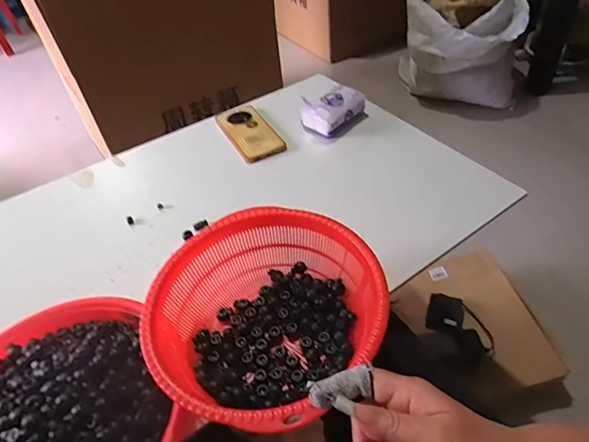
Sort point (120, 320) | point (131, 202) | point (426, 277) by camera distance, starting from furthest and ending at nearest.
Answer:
point (426, 277) → point (131, 202) → point (120, 320)

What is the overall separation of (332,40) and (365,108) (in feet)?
4.36

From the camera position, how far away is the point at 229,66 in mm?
1333

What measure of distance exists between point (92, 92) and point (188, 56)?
0.963 feet

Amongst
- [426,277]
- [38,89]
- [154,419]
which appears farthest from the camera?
[38,89]

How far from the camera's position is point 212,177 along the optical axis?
27.92 inches

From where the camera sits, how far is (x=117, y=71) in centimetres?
119.2

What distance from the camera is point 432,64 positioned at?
1539mm

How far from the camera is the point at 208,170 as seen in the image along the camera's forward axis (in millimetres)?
719

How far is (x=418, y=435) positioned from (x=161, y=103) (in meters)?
1.21

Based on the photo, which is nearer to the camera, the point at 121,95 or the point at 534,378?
the point at 534,378

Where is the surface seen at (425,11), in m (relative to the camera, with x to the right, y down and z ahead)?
(0.458, -0.731, 1.452)

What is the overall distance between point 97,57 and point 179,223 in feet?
2.42

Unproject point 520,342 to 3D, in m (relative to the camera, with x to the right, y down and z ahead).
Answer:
(0.481, 0.257, 0.907)

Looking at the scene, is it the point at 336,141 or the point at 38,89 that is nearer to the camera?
the point at 336,141

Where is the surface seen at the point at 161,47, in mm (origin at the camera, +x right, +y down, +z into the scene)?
(-383, -500, 1243)

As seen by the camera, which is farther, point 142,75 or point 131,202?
point 142,75

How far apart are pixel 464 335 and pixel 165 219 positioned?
0.65 metres

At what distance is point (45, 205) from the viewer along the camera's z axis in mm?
717

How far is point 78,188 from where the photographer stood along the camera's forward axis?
0.73 meters

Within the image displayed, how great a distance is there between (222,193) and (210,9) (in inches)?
31.55

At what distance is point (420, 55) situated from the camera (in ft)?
5.01

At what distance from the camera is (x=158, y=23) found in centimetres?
121.2
